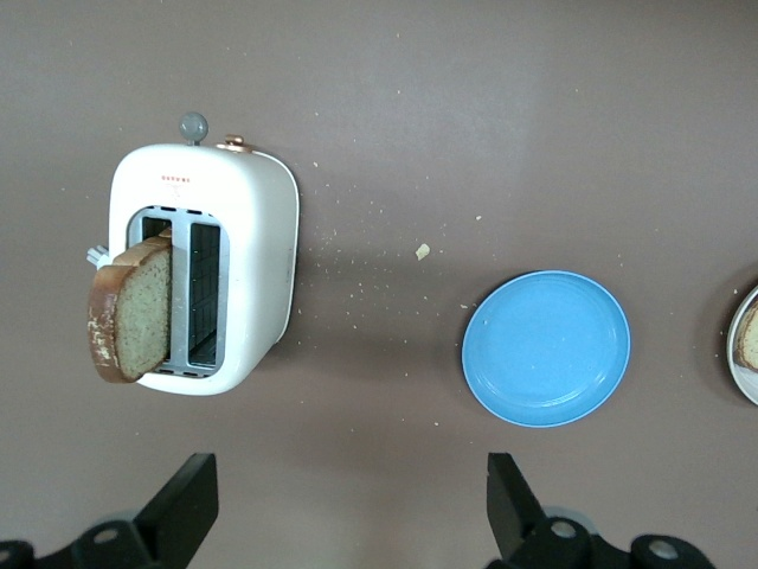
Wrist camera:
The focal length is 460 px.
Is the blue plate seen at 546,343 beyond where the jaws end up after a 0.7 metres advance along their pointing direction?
no
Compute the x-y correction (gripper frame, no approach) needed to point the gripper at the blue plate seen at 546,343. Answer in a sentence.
In the gripper's own frame, pointing the fingers straight at the blue plate seen at 546,343 calls for a shift of 0.21 metres right and 0.04 metres down.
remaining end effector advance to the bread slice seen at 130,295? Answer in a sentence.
Moving straight along its axis, the tool tip reaches the level of the bread slice seen at 130,295 after 0.18 metres.
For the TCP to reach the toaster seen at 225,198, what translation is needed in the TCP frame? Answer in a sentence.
Measured from the fingertips in the gripper frame, the toaster lies 0.12 metres left, 0.12 metres up and 0.22 metres forward.
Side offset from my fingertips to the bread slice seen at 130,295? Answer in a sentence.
The left/right displacement of the bread slice seen at 130,295 relative to the tool tip is 0.18 metres left.
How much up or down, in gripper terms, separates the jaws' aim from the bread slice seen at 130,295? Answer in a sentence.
The gripper-frame vertical offset from the gripper line to the bread slice seen at 130,295 comes out to 0.04 metres up.
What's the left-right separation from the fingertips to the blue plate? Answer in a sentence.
With respect to the gripper tips, the lateral displacement of the blue plate is 0.21 metres right.
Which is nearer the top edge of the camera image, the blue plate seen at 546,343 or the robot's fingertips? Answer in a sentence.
The blue plate seen at 546,343 is nearer the top of the camera image than the robot's fingertips.
